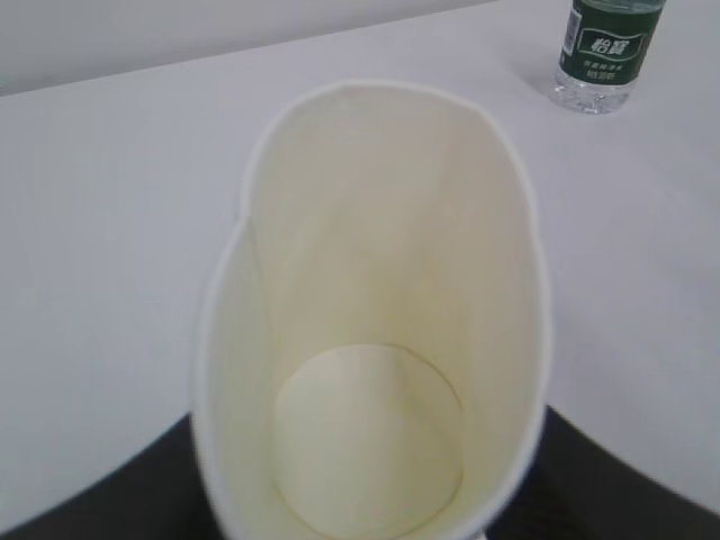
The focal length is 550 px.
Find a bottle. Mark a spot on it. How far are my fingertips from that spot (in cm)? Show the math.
Where the fingertips would meet: pixel (370, 397), depth ≈ 12.0 cm
Bottle: pixel (606, 54), depth ≈ 40.0 cm
Ahead = object depth - fingertip depth = 40.0 - 12.0 = 28.0 cm
Right of the fingertips ≈ 17.5 cm
Down from the fingertips ≈ -17.3 cm
Total distance = √(ahead² + right² + down²) = √(28.0² + 17.5² + (-17.3)²) = 37.3 cm
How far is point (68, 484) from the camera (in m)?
0.238
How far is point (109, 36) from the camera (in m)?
0.479
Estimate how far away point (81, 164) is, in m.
0.392
